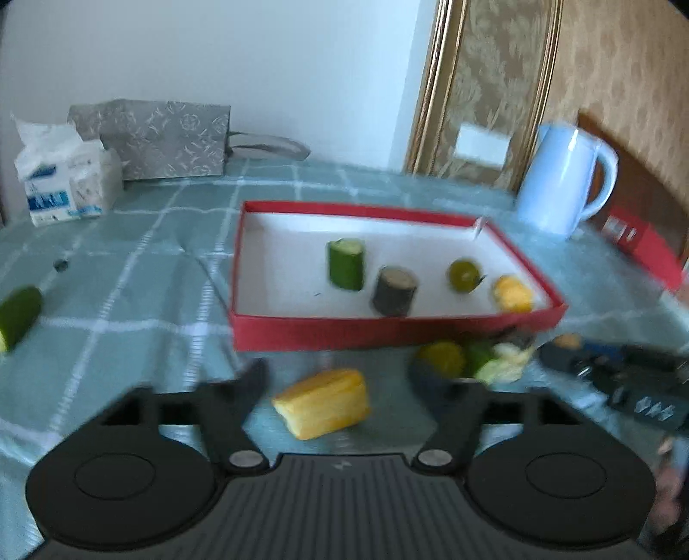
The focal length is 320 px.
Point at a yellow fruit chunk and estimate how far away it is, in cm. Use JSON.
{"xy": [331, 401], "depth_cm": 16.6}
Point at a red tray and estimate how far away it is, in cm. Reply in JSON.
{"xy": [285, 304], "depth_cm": 25.5}
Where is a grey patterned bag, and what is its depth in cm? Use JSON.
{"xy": [159, 138], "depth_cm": 40.5}
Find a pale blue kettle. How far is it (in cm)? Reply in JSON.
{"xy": [553, 193], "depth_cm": 53.6}
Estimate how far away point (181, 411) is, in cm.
8.3
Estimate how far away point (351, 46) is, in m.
0.622
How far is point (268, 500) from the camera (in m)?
0.047
